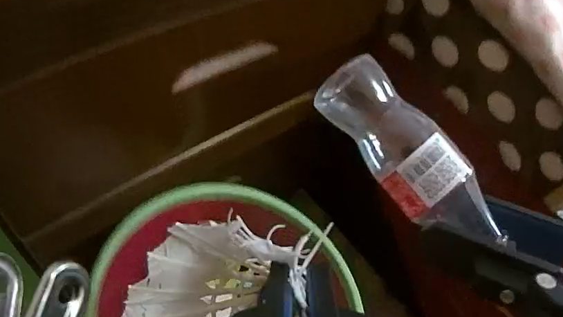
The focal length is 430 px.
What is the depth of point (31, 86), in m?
0.19
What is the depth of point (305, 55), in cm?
37.3
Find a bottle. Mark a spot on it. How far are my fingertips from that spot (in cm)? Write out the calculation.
Where the fingertips would meet: at (291, 274), depth ≈ 13.1 cm
Bottle: at (411, 158), depth ≈ 14.3 cm
Forward = object depth - fingertip depth = 14.3 - 13.1 = 1.2 cm
Right of the fingertips ≈ 4.2 cm
Down from the fingertips ≈ -3.7 cm
Distance = √(forward² + right² + down²) = √(1.2² + 4.2² + (-3.7)²) = 5.7 cm
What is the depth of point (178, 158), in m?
0.36
